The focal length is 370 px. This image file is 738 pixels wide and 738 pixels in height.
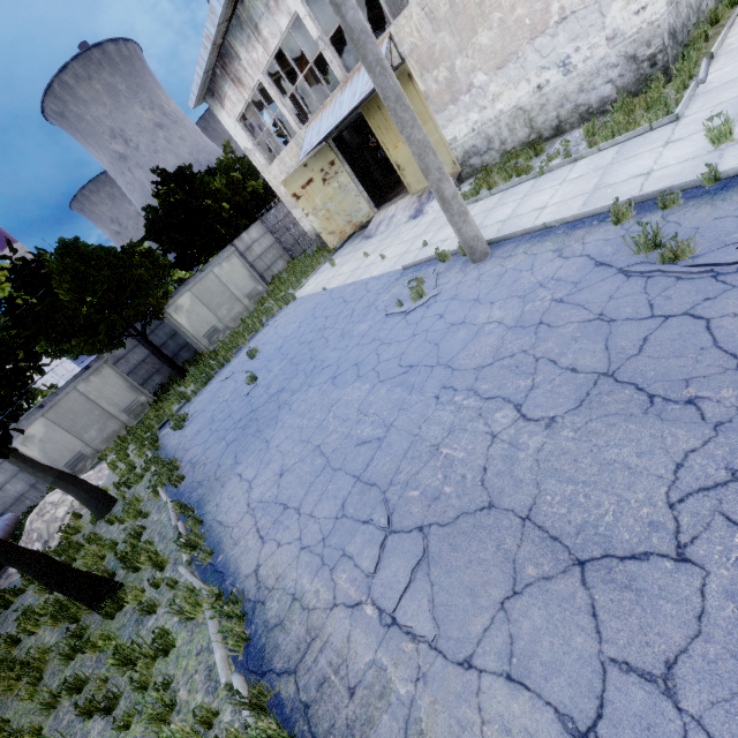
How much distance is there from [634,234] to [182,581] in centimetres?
943

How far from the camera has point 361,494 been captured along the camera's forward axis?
5.30m

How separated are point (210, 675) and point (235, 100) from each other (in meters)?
22.7

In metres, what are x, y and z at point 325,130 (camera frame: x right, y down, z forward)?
(-1.72, -9.50, 14.72)

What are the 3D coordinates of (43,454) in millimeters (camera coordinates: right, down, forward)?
(-15256, 4023, 17281)

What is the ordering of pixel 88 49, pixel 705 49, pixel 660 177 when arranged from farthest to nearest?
pixel 88 49, pixel 705 49, pixel 660 177

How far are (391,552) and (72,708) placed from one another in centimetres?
610

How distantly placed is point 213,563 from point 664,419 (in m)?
6.75

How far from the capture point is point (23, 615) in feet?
28.6

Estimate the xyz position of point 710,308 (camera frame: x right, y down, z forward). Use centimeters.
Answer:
(374, -66, 404)

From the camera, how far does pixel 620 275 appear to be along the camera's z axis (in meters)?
5.28

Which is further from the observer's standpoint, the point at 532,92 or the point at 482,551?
the point at 532,92

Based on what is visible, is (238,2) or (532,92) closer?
(532,92)

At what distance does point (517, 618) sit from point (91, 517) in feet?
44.1

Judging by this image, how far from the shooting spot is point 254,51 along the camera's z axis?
617 inches

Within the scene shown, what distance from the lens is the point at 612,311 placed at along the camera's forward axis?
4.87 metres

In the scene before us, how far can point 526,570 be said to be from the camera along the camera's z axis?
330 cm

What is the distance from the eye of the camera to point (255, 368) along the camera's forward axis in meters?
13.4

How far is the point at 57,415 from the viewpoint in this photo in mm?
17500

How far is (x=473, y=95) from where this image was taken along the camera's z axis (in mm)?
11922

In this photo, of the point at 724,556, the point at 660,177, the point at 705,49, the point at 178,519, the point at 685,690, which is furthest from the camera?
the point at 705,49

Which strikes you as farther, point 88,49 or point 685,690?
point 88,49

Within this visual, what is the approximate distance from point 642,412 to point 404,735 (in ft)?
11.8
